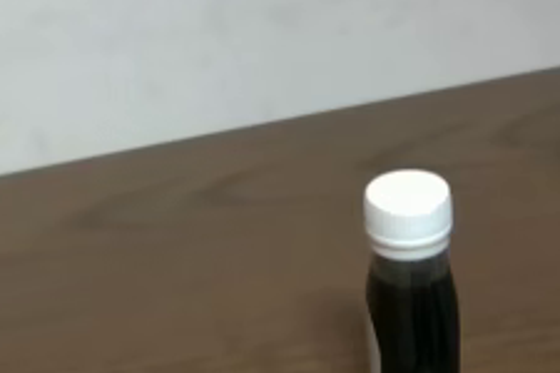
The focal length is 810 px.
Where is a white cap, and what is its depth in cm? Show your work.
Pixel: (409, 195)
Edges: (408, 170), (408, 259)
Apparent size = 259 - 170 = 89 px
True size ≈ 3.2 cm
Depth = focal length * true size / apparent size = 810 * 3.2 / 89 = 29.1 cm
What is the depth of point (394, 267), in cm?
28.1
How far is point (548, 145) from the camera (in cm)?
53.3
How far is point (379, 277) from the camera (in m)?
0.286
